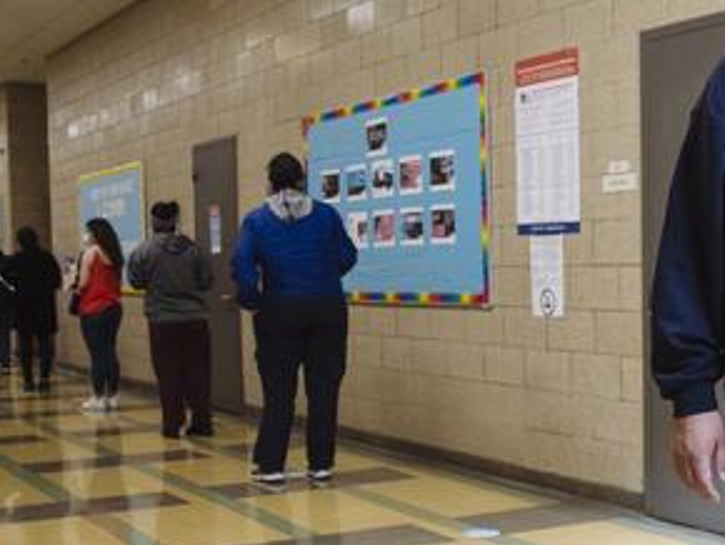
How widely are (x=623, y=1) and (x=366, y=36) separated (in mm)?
2270

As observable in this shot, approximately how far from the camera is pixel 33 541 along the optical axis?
4850 millimetres

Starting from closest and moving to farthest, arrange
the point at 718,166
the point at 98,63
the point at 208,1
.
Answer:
the point at 718,166, the point at 208,1, the point at 98,63

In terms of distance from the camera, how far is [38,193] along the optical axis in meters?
15.4

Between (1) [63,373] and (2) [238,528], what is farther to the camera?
(1) [63,373]

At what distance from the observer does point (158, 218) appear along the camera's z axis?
7.52 metres

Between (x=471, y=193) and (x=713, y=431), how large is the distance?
4.31 meters

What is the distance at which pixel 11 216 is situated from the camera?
597 inches

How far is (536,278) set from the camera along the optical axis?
5678mm

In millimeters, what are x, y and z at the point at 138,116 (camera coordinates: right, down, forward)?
(-1798, -1261, 10750)

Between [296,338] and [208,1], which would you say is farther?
[208,1]

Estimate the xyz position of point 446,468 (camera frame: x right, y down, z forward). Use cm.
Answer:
(42, 98, 630)

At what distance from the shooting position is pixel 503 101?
5.91 metres

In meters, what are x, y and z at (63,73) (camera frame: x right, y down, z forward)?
(-2.87, -1.92, 12.96)

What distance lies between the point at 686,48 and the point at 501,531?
1.95 metres

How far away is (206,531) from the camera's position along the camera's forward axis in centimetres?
492

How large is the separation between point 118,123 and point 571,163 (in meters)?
6.61

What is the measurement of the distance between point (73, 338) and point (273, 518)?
8644 millimetres

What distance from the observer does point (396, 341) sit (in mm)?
6918

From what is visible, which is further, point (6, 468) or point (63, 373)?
point (63, 373)

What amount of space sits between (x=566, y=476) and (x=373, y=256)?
6.99 ft

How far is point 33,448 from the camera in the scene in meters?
7.36

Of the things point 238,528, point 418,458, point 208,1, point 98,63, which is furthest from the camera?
point 98,63
